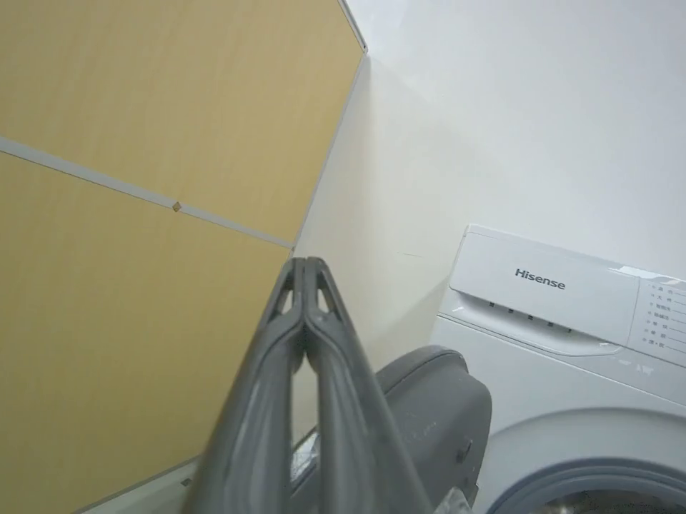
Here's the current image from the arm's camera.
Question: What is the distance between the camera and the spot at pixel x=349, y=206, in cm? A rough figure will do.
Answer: ~114 cm

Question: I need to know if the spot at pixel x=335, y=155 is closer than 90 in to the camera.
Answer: yes

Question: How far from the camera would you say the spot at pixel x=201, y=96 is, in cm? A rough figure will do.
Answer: ~66 cm

